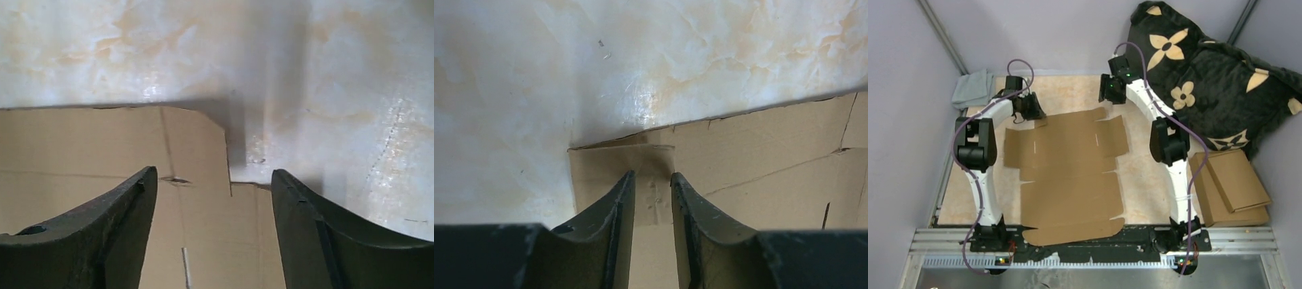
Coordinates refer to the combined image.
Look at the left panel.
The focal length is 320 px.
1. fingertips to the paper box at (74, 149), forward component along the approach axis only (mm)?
79 mm ahead.
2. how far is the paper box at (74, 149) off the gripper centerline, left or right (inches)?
About 4.6 in left, I think.
